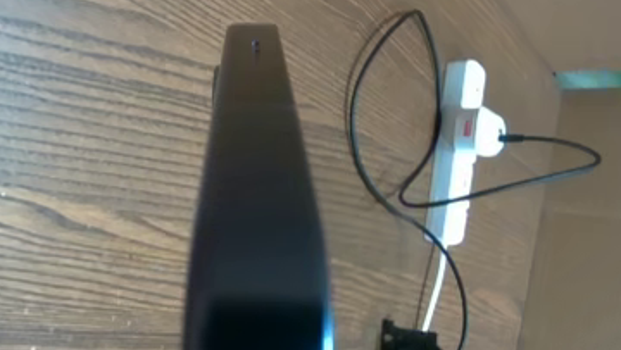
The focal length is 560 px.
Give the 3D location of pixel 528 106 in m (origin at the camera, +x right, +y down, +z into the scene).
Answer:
(0.327, -0.102, 0.930)

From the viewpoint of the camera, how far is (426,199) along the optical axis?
664 mm

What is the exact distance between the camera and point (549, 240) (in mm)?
1033

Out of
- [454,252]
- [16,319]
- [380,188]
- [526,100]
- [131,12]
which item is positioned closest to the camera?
[16,319]

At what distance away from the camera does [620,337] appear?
36.85 inches

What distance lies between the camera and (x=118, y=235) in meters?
0.325

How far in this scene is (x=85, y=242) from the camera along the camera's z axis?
306 millimetres

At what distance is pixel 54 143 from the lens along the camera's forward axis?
28.8 cm

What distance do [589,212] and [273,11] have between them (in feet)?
2.558

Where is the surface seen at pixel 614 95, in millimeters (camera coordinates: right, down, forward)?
(499, -128, 1034)

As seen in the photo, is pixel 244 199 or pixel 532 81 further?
pixel 532 81

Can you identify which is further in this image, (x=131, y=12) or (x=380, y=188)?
(x=380, y=188)

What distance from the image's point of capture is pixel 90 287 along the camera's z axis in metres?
0.310

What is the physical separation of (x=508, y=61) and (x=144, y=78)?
2.053 feet

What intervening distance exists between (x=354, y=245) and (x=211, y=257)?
0.498 metres

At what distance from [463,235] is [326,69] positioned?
308 millimetres

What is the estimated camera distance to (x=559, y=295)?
1001 mm

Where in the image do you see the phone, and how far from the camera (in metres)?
(256,261), 0.056 metres
